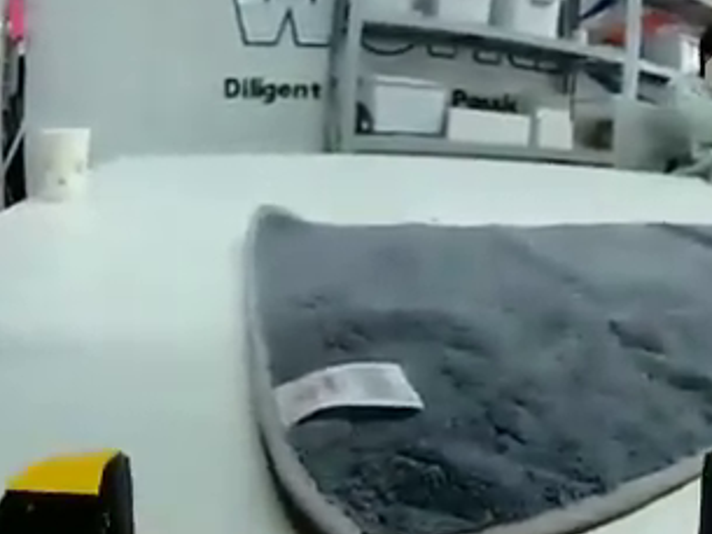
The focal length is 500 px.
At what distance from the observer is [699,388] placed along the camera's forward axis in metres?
0.181

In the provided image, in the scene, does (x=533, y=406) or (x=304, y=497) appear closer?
(x=304, y=497)

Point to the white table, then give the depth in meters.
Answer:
(5,360), 0.192 meters

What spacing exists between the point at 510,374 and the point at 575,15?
326.1 centimetres

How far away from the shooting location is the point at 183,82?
239.6 centimetres

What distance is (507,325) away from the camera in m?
0.244

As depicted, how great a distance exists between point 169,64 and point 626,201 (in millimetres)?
2381

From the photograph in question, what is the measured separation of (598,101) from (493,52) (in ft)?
2.628

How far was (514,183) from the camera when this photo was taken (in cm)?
78.9

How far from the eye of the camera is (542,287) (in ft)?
0.968

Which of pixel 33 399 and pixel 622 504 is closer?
pixel 622 504

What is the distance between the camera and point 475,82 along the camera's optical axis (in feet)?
8.985

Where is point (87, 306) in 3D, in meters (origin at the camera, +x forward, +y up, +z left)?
(0.259, -0.024, 0.157)

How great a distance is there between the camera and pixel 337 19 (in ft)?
8.042

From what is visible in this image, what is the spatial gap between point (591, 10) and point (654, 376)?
10.991 ft

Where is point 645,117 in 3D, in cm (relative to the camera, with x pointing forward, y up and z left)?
(144.1, 51.3, -98.9)

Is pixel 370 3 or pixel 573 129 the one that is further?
pixel 573 129

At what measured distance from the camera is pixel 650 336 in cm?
22.8
